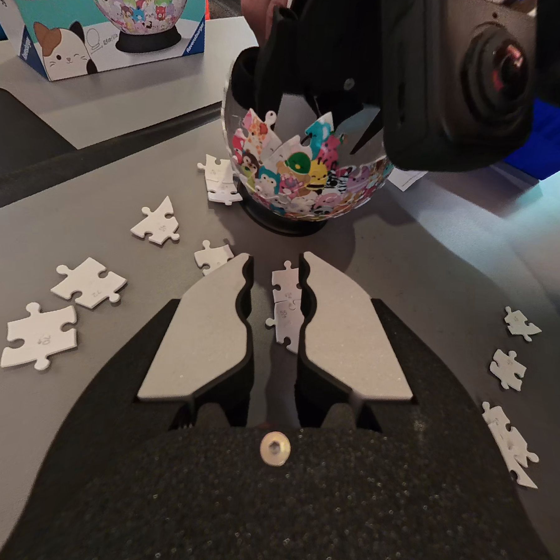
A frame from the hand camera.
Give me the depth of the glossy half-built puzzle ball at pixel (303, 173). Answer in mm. about 143 mm
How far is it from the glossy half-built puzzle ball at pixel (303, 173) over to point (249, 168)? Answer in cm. about 3.7 cm
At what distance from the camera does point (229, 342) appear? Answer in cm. about 7.7 cm
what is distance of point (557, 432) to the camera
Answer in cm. about 20.1 cm
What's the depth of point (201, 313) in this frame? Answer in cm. about 8.7 cm
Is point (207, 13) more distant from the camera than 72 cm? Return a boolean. true
